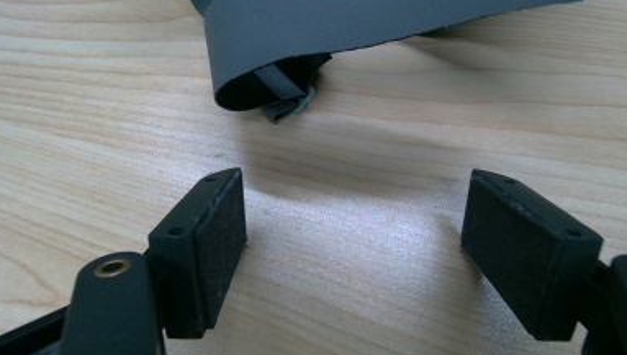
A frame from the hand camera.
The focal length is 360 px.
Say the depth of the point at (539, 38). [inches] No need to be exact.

6

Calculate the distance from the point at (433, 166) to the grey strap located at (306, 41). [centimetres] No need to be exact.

6

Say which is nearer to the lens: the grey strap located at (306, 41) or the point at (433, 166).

grey strap located at (306, 41)

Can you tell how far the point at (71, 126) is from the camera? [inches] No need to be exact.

5

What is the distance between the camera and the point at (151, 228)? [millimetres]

109

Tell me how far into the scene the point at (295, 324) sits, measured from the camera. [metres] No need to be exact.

0.09

